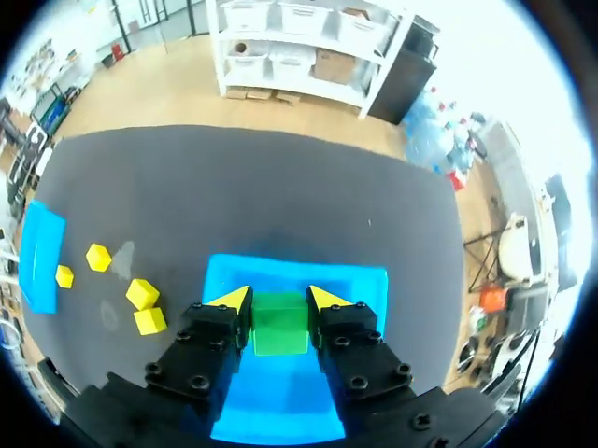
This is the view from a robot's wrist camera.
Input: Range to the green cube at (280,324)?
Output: Depth: 0.105 meters.
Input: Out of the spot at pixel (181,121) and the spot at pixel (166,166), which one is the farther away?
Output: That would be the spot at pixel (181,121).
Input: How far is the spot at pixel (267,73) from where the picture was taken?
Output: About 1.107 meters from the camera.
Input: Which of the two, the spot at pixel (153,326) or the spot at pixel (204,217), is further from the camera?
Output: the spot at pixel (204,217)
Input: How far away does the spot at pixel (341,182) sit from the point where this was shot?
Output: I'd say 0.278 meters.
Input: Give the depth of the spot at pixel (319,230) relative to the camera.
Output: Looks like 0.253 meters.
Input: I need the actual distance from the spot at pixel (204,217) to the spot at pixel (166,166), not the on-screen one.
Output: About 0.119 meters, straight-line.
